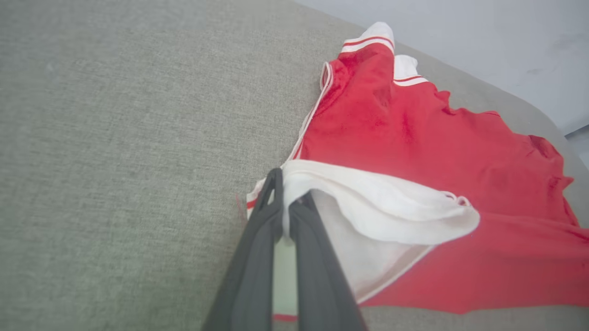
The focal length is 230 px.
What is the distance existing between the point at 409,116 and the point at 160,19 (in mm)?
280

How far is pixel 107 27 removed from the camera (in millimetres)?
197

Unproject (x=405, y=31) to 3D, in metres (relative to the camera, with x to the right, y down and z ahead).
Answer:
(0.274, -0.305, 0.550)

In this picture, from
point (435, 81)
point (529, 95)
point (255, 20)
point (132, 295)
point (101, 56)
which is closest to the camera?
point (132, 295)

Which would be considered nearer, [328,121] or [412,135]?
[328,121]

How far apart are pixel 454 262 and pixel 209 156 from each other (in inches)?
8.73

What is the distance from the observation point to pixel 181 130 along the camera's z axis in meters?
0.17

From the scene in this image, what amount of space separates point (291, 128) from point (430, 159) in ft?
0.51

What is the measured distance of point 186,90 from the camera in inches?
7.30

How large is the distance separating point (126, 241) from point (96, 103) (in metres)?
0.10

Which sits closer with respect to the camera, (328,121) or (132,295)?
(132,295)

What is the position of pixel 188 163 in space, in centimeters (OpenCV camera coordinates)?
(-7.2, 0.6, 15.6)

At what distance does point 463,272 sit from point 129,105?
302mm

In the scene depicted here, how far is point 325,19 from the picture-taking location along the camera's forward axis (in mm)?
342

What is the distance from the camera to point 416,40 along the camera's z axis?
0.57m

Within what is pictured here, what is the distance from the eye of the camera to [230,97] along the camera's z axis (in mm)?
196

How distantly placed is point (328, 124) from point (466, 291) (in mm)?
186

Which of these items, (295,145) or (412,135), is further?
(412,135)

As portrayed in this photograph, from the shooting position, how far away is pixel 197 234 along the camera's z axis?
0.453 feet

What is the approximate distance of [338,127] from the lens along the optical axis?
0.683ft

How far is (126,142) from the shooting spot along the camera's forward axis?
0.15m

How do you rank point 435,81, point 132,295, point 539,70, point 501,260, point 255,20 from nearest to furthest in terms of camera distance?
point 132,295, point 501,260, point 255,20, point 435,81, point 539,70

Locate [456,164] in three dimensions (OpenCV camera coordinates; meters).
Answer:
(0.182, 0.010, 0.249)
